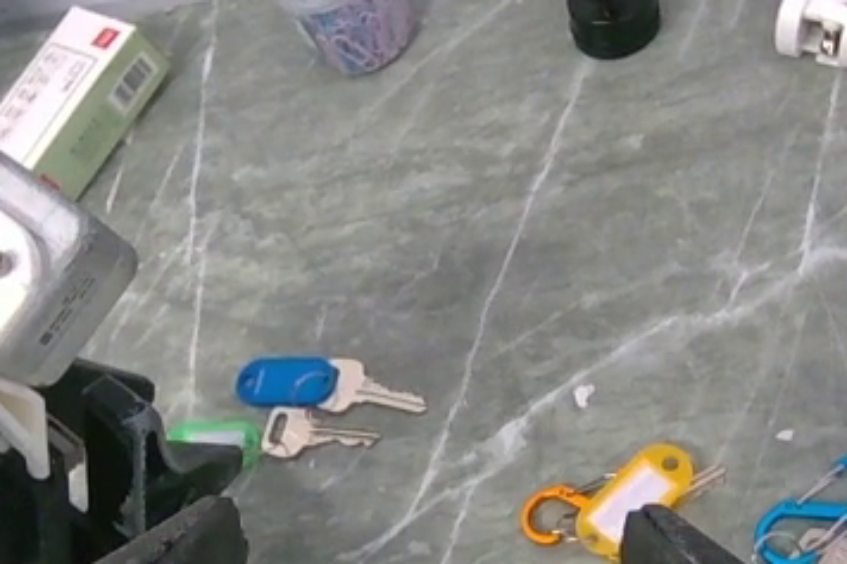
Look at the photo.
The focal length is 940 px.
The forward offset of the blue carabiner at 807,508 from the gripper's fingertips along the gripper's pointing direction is 0.093 m.
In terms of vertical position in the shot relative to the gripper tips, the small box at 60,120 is further up.
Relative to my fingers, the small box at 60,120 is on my left.
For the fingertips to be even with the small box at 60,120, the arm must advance 0.329 m.
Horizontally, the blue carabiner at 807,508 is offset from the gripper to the right.
